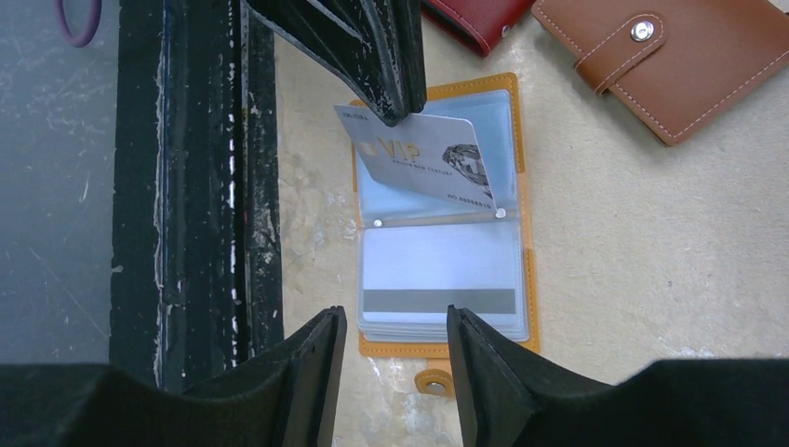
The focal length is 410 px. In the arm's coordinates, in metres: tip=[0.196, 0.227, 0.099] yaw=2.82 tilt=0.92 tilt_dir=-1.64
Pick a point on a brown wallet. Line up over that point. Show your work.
Brown wallet: at (680, 55)
Going straight down, the gripper lands at: (440, 314)
Gap right in the picture ≈ 0.121 m
Gap up in the picture ≈ 0.123 m
Picture right, in the arm's axes = (cos(yaw), sin(yaw)) = (cos(2.82), sin(2.82)) = (-0.949, 0.316)
Picture up, in the arm's axes = (-sin(yaw), cos(yaw)) = (-0.316, -0.949)
Move = gap right × picture right + gap up × picture up = 0.121 × (-0.949, 0.316) + 0.123 × (-0.316, -0.949) = (-0.154, -0.078) m
Goal = tip + move = (0.196, 0.227) + (-0.154, -0.078) = (0.042, 0.149) m
Distance to move = √((-0.154)² + (-0.078)²) = 0.173 m
Lined up before moving (within 0.02 m)? 0.173 ≥ 0.02, so no
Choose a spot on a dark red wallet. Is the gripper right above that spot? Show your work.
Dark red wallet: at (477, 20)
Going straight down, the gripper lands at: (440, 314)
Gap right in the picture ≈ 0.028 m
Gap up in the picture ≈ 0.161 m
Picture right, in the arm's axes = (cos(yaw), sin(yaw)) = (cos(2.82), sin(2.82)) = (-0.949, 0.316)
Picture up, in the arm's axes = (-sin(yaw), cos(yaw)) = (-0.316, -0.949)
Move = gap right × picture right + gap up × picture up = 0.028 × (-0.949, 0.316) + 0.161 × (-0.316, -0.949) = (-0.077, -0.144) m
Goal = tip + move = (0.196, 0.227) + (-0.077, -0.144) = (0.119, 0.083) m
Distance to move = √((-0.077)² + (-0.144)²) = 0.163 m
Lined up (within 0.02 m)? 0.163 ≥ 0.02, so no
